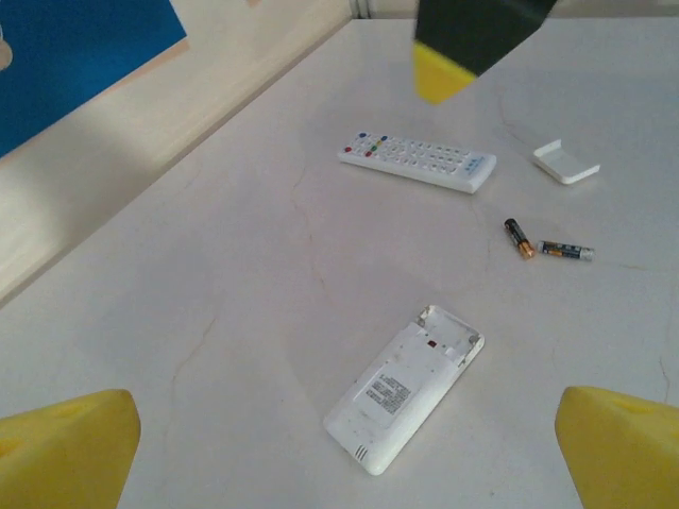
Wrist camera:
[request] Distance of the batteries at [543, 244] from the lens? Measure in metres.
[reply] 0.353 meters
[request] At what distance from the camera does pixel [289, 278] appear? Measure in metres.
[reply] 0.412 meters
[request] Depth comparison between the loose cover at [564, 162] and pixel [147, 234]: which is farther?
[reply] pixel [147, 234]
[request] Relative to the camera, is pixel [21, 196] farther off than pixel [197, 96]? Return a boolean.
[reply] false
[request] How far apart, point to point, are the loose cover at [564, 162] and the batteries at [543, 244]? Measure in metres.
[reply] 0.117 meters
